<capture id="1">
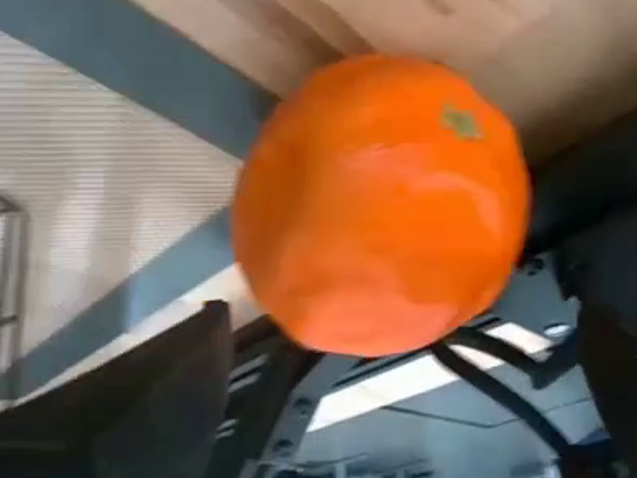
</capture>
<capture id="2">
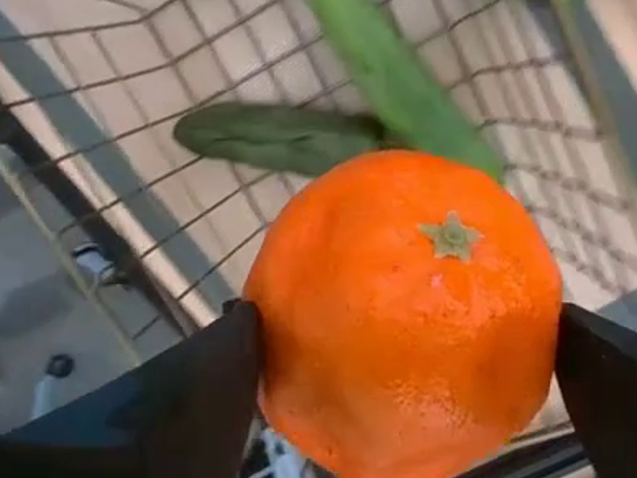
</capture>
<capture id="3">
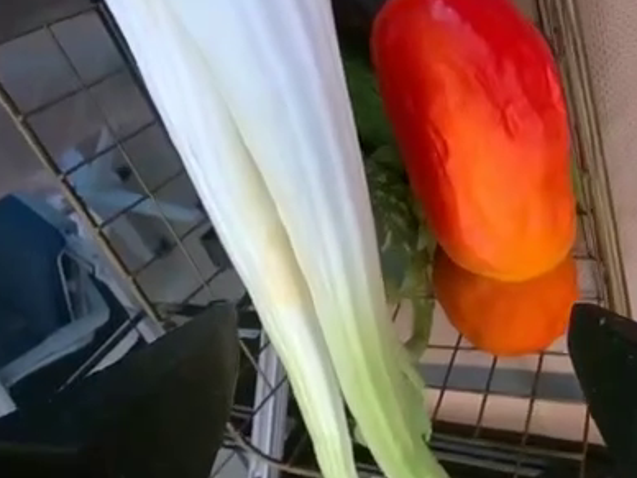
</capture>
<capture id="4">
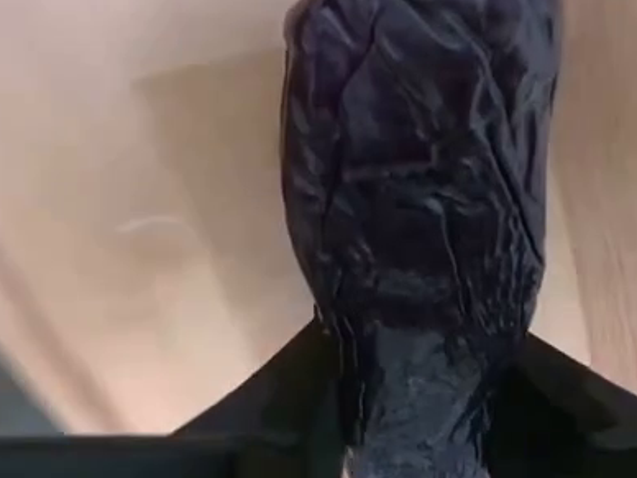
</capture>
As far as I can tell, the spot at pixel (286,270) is 11.6 centimetres from the camera.
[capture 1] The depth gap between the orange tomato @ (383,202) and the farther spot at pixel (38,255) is 10.3 centimetres.
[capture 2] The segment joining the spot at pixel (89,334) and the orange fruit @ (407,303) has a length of 145.8 centimetres.
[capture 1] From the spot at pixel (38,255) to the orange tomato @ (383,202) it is 15.2 centimetres.
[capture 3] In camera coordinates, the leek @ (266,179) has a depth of 11.7 centimetres.
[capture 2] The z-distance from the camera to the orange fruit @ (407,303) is 9.0 centimetres.
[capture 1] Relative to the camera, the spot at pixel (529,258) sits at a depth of 17.5 centimetres.
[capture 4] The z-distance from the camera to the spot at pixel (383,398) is 8.3 centimetres.
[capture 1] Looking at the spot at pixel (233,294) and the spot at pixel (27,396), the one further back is the spot at pixel (27,396).
